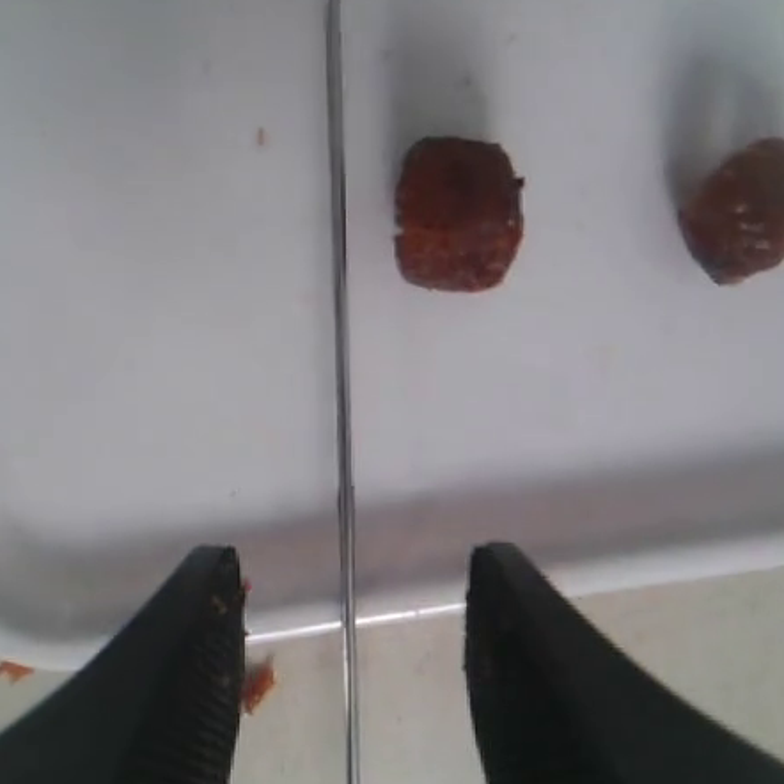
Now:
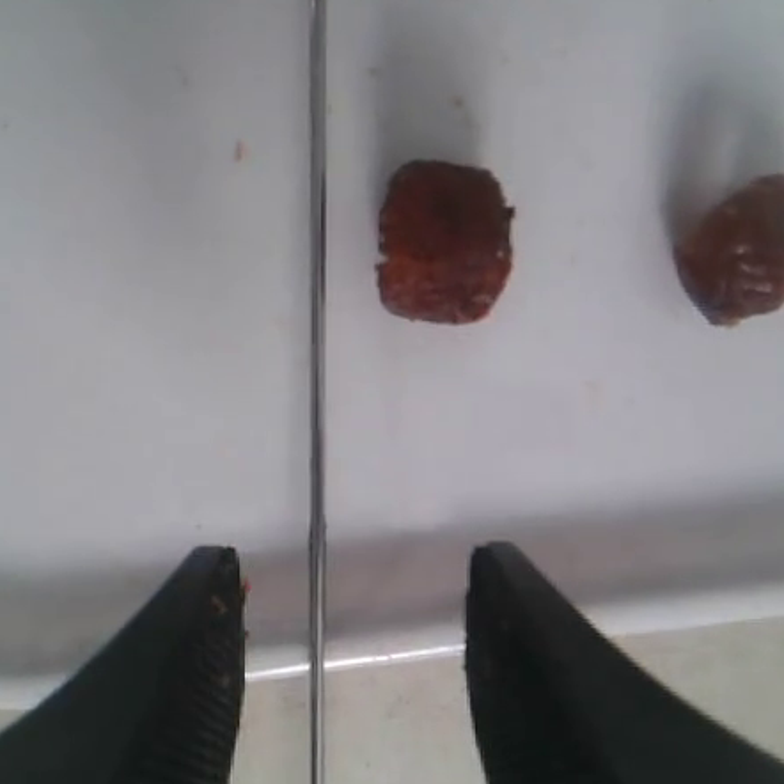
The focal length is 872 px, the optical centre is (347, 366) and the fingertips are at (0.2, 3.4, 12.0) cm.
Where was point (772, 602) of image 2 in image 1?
[782, 549]
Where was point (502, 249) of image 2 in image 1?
[513, 217]
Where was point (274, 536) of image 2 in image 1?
[303, 502]
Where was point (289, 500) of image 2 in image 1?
[317, 467]
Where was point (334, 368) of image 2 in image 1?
[357, 338]
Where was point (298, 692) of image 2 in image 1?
[331, 649]
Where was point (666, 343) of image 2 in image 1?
[673, 303]
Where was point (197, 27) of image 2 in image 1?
[217, 22]
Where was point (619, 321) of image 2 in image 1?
[628, 284]
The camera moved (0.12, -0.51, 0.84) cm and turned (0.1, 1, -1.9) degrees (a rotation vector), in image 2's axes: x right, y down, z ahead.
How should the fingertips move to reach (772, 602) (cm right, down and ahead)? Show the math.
Match in image 1: (782, 549)
Lens distortion: small
Without the rotation = (782, 549) rotated by (-0.1, -1, 1.9) degrees = (757, 563)
Parallax in y = 563 - 602 = -39 px
Pixels from centre = 563 - 366 = 197 px
Depth = (focal length * move down - pixels from centre * move ahead) / parallax = (872 * (-0.51) - 197 * 0.84) / (-39) = (-444.72 - 165.48) / (-39) = -610.2 / (-39) = 15.6 cm
Right of the camera = (x - centre x) * depth / focal length = (772 - 347) * 15.6 / 872 = 7.6 cm
Down from the camera = (y - centre y) * depth / focal length = (602 - 366) * 15.6 / 872 = 4.2 cm
Offset = (right, down, depth) - fingertips = (7.6, 4.2, 15.6) - (0.2, 3.4, 12.0) = (7.4, 0.8, 3.6) cm
If I closed now, would that point be between the fingertips? no
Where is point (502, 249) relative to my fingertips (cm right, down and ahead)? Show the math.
Match in image 1: (513, 217)
Lens distortion: small
Without the rotation = (513, 217) rotated by (-0.1, -1, 1.9) degrees = (502, 224)
Parallax in y = 224 - 249 = -25 px
Pixels from centre = 224 - 366 = -142 px
Depth = (focal length * move down - pixels from centre * move ahead) / parallax = (872 * (-0.51) - (-142) * 0.84) / (-25) = (-444.72 - (-119.28)) / (-25) = -325.44 / (-25) = 13.0 cm
Right of the camera = (x - centre x) * depth / focal length = (502 - 347) * 13.0 / 872 = 2.3 cm
Down from the camera = (y - centre y) * depth / focal length = (249 - 366) * 13.0 / 872 = -1.7 cm
Offset = (right, down, depth) - fingertips = (2.3, -1.7, 13.0) - (0.2, 3.4, 12.0) = (2.1, -5.1, 1.0) cm
If I closed now, would that point be between the fingertips? no
